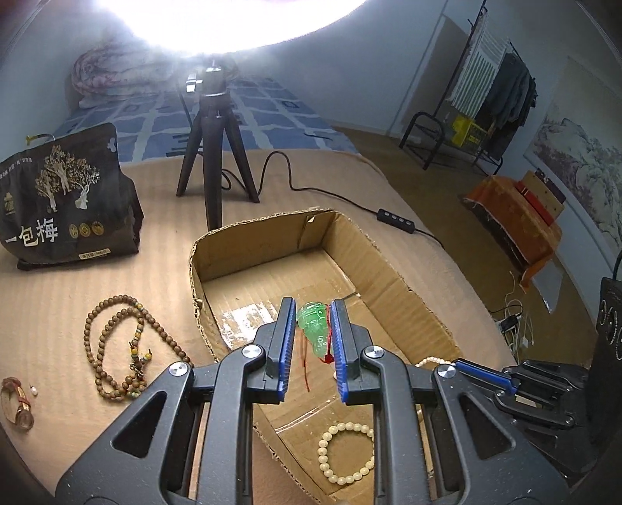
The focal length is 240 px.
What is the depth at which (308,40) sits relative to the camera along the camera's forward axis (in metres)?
1.102

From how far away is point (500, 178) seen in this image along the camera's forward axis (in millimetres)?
1248

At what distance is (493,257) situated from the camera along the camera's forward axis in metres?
1.098

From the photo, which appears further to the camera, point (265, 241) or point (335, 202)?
point (335, 202)

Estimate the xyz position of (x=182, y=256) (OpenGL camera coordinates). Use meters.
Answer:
(-0.149, -0.012, -0.248)

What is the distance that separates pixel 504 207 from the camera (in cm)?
114.2

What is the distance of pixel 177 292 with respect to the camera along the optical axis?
0.216 meters

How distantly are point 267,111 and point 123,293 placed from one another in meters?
0.688

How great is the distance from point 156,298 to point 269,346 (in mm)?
188

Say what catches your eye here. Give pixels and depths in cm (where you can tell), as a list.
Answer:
- small watch [20,404]
- green jade pendant [314,328]: 11.2 cm
- open cardboard box [393,280]: 23.2 cm
- pearl [34,389]
- ring-light tripod [214,155]
- brown wooden bead necklace [124,346]

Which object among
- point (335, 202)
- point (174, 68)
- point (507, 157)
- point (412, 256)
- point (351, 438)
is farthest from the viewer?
point (507, 157)

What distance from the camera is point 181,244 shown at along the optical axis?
25.8 cm

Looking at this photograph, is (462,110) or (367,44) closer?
(367,44)

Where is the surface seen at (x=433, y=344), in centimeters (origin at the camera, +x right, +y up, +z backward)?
(12.1, -9.9, -20.1)

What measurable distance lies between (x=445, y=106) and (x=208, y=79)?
220.7 centimetres

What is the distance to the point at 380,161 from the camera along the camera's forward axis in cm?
146.9

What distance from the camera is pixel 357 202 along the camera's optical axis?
40.9cm

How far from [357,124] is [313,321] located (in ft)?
6.522
